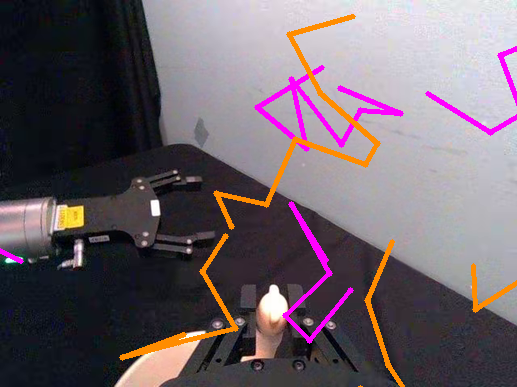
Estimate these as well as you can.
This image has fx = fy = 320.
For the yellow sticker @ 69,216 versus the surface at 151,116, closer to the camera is the yellow sticker @ 69,216.
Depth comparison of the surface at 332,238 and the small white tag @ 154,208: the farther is the surface at 332,238.
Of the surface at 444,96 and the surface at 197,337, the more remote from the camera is the surface at 444,96.
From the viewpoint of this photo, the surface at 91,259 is 45.7 centimetres away.
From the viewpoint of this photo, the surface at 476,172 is 34.3 centimetres away.
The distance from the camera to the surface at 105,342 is 34.2 centimetres.
